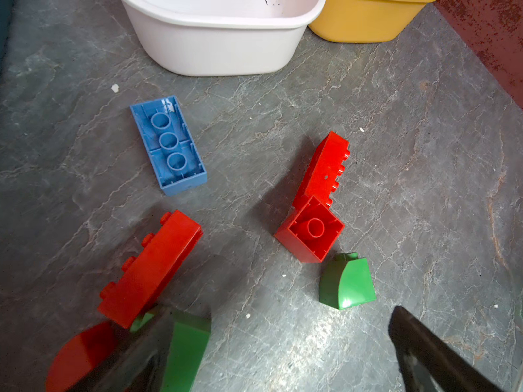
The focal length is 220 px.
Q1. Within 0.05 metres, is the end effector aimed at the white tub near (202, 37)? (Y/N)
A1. N.

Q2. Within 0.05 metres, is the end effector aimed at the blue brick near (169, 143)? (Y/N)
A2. N.

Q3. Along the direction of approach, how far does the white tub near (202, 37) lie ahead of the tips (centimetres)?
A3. 12 centimetres.

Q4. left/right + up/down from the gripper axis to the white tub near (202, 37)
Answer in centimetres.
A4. In the gripper's own frame, pointing the fingers straight at the white tub near (202, 37) calls for a shift of 5 centimetres to the left and 11 centimetres up.

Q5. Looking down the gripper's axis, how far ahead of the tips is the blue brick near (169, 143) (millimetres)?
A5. 106 millimetres from the fingertips.

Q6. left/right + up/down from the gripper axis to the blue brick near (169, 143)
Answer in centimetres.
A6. Go 8 centimetres to the left and 4 centimetres up.

